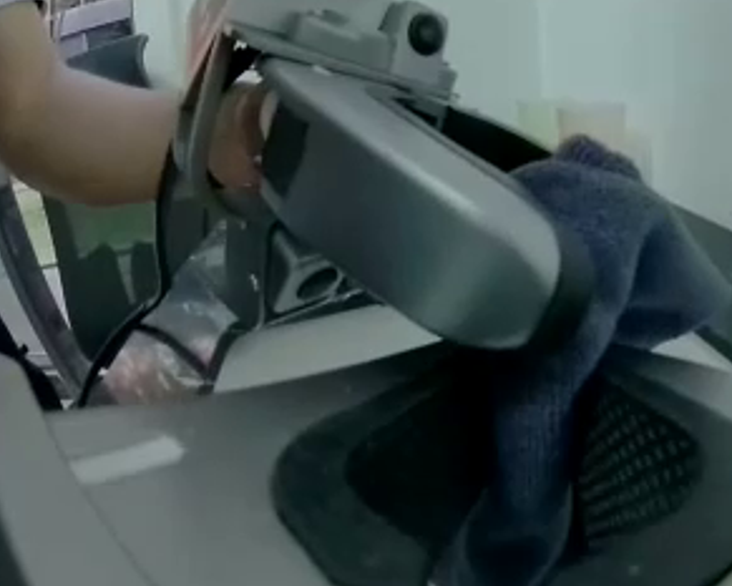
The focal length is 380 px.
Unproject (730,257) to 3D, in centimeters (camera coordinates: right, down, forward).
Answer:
(23.8, -0.4, 18.1)

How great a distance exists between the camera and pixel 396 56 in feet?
0.414

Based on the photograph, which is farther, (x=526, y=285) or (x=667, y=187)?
(x=667, y=187)

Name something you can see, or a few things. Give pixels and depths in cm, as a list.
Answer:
- cloth [579, 353]: 8.0 cm

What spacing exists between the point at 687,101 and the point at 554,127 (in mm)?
145

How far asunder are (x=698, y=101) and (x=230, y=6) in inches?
13.94

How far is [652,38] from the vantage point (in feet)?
0.767

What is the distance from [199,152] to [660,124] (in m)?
0.388

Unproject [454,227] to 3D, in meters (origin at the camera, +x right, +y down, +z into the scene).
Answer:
(0.014, -0.010, 0.060)

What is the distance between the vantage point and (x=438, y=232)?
63mm

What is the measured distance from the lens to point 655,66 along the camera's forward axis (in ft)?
0.807

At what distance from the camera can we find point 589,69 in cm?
35.6

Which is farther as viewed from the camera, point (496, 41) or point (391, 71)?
point (496, 41)

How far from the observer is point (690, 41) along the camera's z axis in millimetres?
192

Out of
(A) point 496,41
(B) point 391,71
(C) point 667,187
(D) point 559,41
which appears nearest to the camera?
(B) point 391,71

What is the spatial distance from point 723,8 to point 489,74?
0.369 meters

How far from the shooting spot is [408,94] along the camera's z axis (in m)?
0.131

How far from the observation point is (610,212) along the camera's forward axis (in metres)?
0.075
